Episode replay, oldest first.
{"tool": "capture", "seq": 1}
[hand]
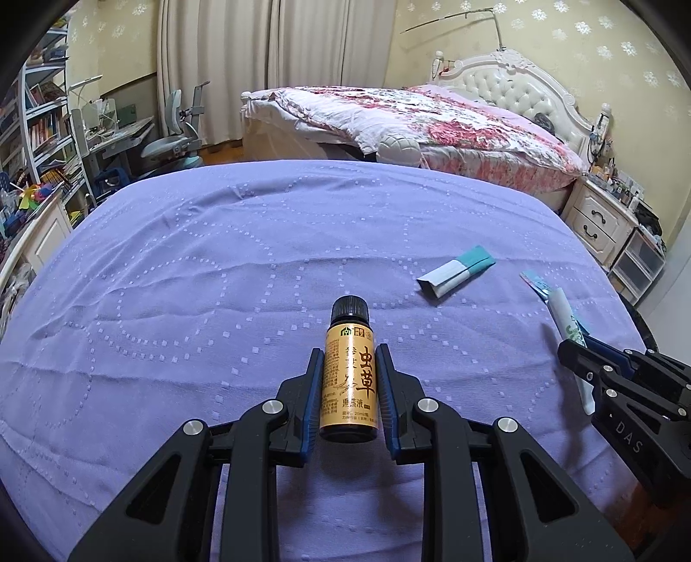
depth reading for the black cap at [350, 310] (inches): 5.0
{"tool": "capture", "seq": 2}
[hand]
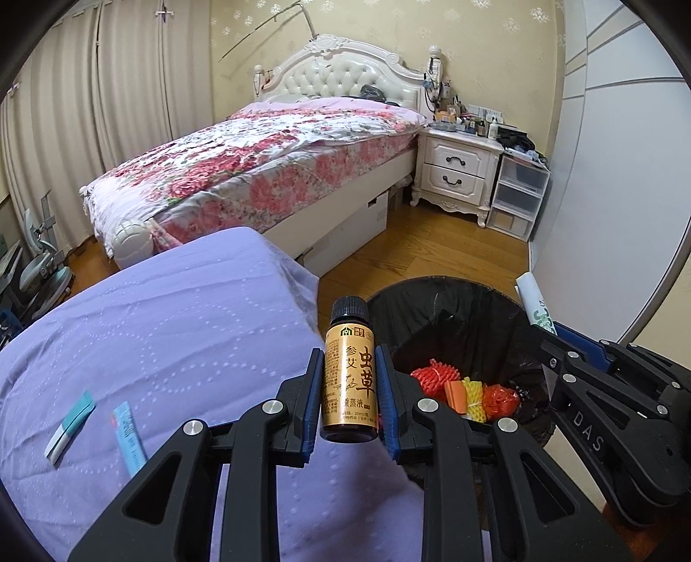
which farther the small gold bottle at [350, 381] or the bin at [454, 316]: bin
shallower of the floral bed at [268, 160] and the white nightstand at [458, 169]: floral bed
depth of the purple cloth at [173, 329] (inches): 7.7
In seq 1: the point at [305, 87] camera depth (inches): 55.2
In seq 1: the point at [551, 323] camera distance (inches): 6.7
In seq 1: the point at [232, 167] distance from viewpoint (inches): 12.6
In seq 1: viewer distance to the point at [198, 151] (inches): 82.2
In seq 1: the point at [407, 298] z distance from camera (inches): 7.0
